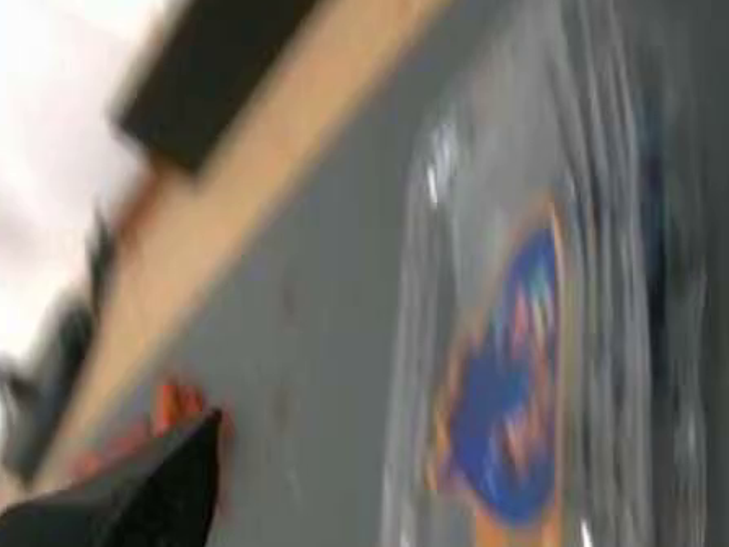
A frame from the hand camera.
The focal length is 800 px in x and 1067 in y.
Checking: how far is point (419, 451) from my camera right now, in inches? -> 11.6 in
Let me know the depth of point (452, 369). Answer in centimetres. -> 29.7 cm
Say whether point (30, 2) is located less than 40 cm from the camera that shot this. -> no
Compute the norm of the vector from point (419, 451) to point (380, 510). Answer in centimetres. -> 2.6 cm
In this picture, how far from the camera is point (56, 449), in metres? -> 0.774 m
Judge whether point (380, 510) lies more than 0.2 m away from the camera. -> yes
